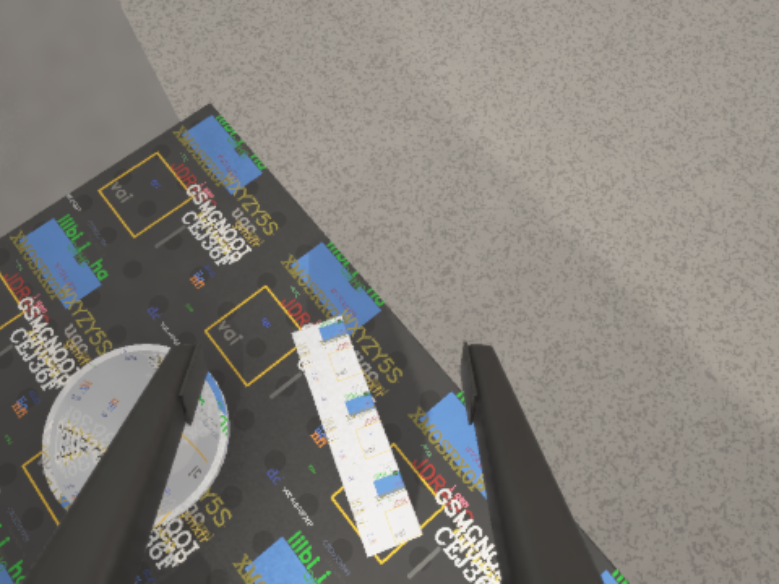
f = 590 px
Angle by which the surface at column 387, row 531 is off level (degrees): 0
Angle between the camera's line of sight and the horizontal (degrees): 71
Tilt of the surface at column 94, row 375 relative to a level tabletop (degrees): 77
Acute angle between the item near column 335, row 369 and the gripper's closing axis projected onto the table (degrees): 70
